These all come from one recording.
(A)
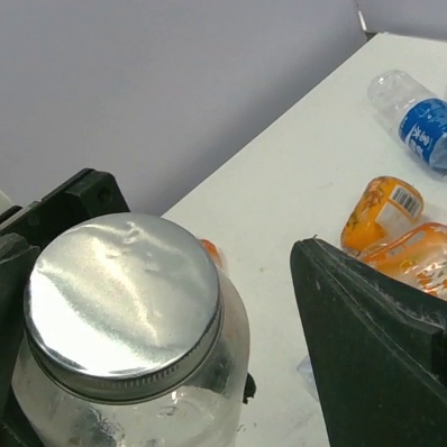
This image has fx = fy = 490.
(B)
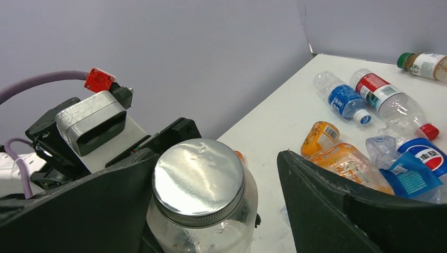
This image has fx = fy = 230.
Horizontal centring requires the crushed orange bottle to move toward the left.
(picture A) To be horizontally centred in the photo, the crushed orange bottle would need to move left.
